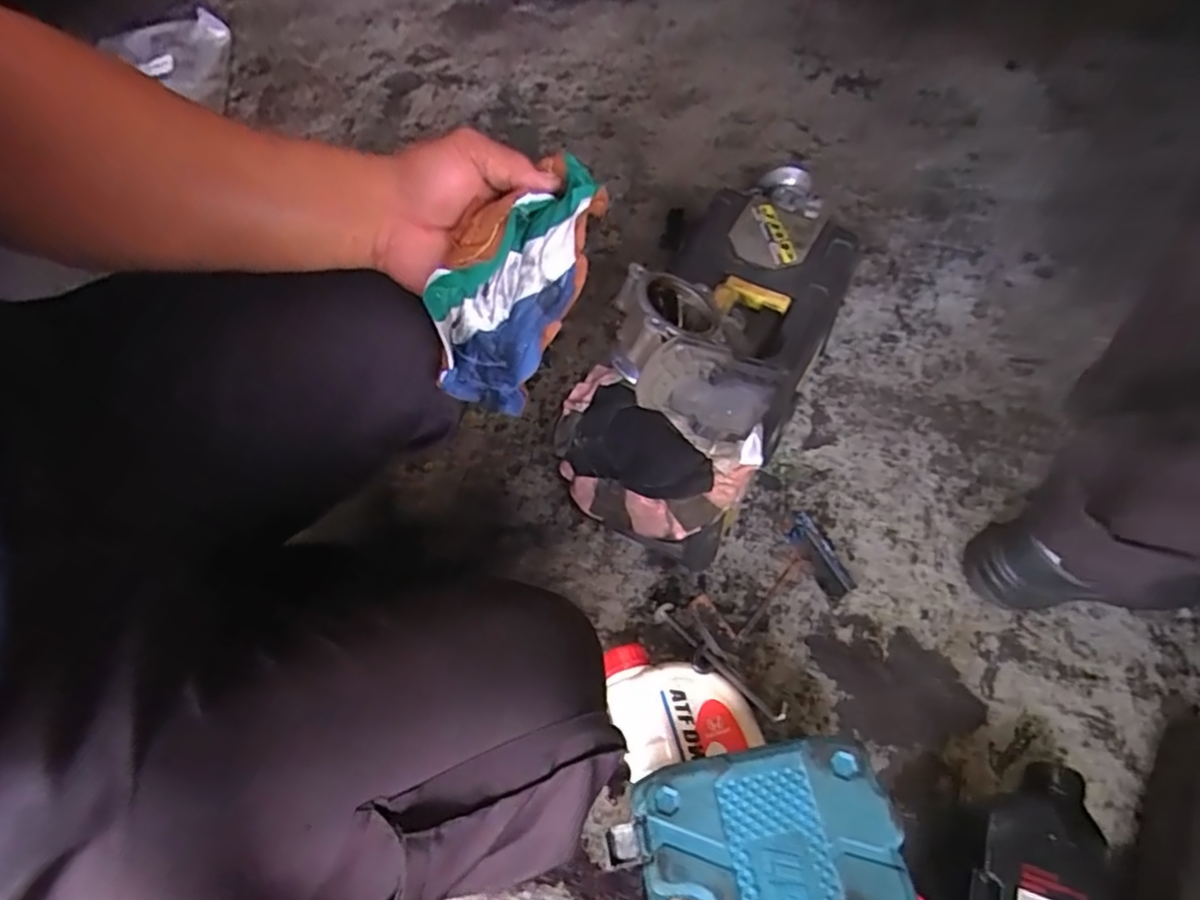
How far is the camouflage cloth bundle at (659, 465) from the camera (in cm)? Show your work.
Edge pixels: (564, 397), (730, 508)
True size ~ 17.5 cm
Size in pixels = sqrt((730 - 564)**2 + (508 - 397)**2) = 200 px
Focal length ~ 660 px
Depth = focal length * true size / size in pixels = 660 * 17.5 / 200 = 57.8 cm
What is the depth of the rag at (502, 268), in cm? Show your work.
Edge pixels: (570, 153), (450, 396)
True size ~ 17.2 cm
Size in pixels = sqrt((570 - 450)**2 + (396 - 153)**2) = 271 px
Depth = focal length * true size / size in pixels = 660 * 17.2 / 271 = 41.9 cm
